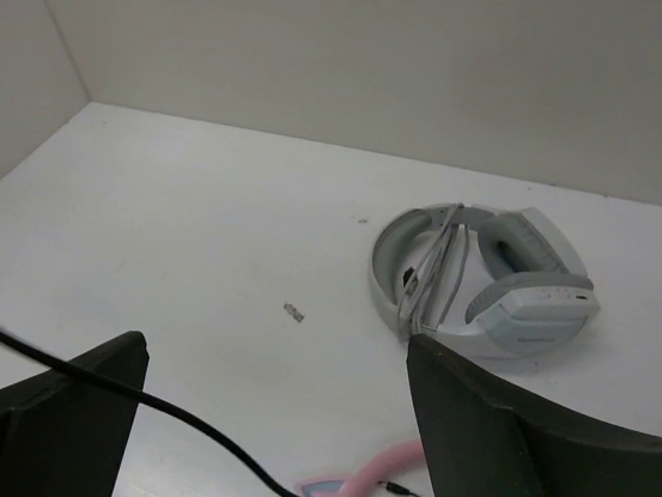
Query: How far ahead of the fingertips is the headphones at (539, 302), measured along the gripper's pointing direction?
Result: 17.3 centimeters.
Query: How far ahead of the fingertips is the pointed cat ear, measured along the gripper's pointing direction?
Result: 3.9 centimeters.
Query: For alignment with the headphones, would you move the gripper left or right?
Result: Right.
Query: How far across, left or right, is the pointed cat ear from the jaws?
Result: 2.9 centimeters right.
